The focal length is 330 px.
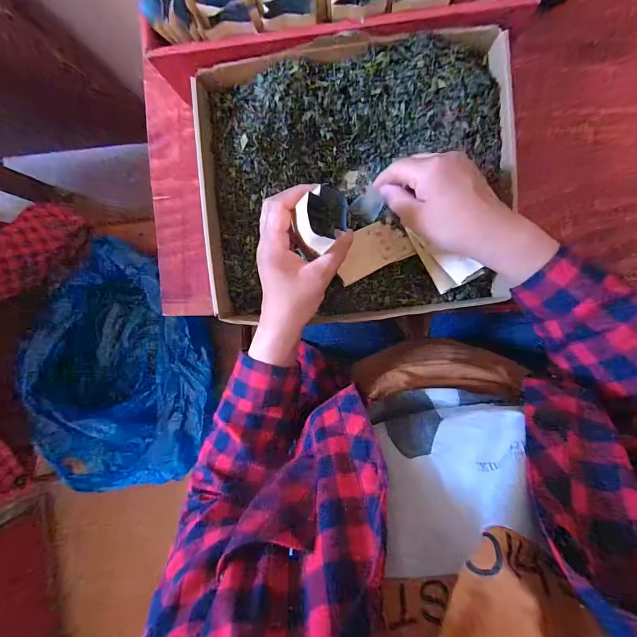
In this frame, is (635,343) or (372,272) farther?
(372,272)

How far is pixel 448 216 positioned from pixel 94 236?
0.599m

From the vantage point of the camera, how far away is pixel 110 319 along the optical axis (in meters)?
0.606

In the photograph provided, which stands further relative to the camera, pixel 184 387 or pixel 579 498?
pixel 184 387

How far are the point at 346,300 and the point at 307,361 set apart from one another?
0.161 metres

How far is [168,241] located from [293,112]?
23.0 centimetres

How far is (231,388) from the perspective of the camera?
0.346 metres

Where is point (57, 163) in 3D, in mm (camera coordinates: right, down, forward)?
(-853, -506, 1089)

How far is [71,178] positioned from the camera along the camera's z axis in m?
1.124

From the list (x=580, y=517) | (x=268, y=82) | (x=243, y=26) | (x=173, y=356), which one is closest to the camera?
(x=580, y=517)

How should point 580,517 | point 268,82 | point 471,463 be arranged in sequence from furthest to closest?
point 268,82, point 471,463, point 580,517

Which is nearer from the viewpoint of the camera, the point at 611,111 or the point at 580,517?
the point at 580,517

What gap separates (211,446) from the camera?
0.347 meters

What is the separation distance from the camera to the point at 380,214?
403mm

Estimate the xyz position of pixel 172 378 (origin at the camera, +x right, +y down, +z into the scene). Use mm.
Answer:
(-233, 95, 529)

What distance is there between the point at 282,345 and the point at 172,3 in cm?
34.9

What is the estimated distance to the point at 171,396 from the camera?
20.91 inches

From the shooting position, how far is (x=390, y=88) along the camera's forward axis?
355 mm

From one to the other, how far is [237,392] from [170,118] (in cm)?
37.6

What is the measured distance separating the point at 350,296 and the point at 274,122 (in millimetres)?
212

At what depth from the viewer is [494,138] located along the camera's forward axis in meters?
0.345

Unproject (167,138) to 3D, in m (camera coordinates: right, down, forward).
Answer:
(-0.203, -0.243, 0.448)

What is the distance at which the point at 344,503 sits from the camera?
226 millimetres
